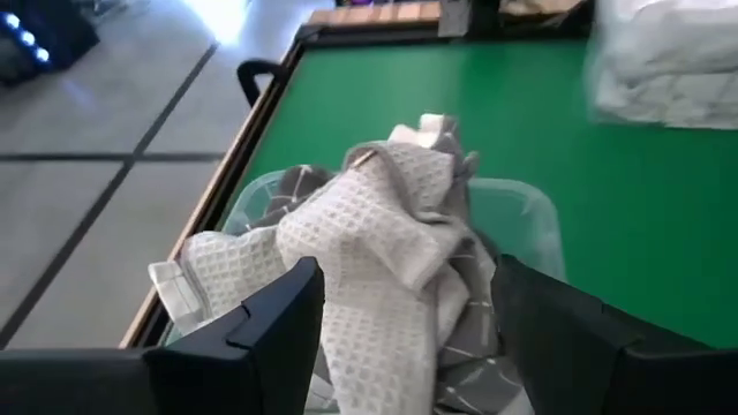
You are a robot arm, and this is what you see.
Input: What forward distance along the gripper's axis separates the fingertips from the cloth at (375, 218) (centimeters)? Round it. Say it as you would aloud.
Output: Twelve centimetres.
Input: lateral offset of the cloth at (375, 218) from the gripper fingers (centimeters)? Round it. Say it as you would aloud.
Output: Left by one centimetre.
